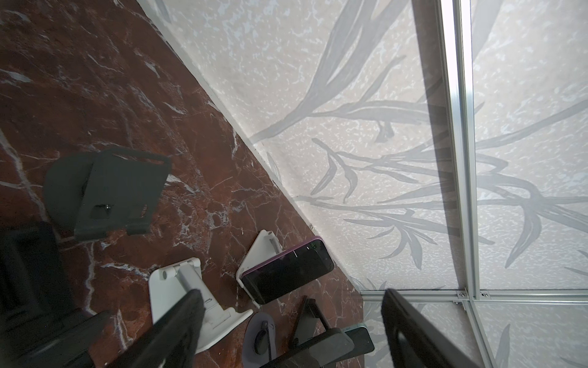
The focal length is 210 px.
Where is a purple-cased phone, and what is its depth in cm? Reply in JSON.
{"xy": [317, 238], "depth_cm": 32.3}
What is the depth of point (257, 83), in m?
0.405
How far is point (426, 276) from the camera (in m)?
0.749
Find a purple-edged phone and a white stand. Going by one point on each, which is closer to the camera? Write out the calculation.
Purple-edged phone: pixel (305, 262), depth ≈ 33.4 cm
White stand: pixel (172, 280), depth ≈ 25.7 cm
Compare the depths: 25.7 < 33.4
Closer: white stand
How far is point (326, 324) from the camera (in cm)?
45.6
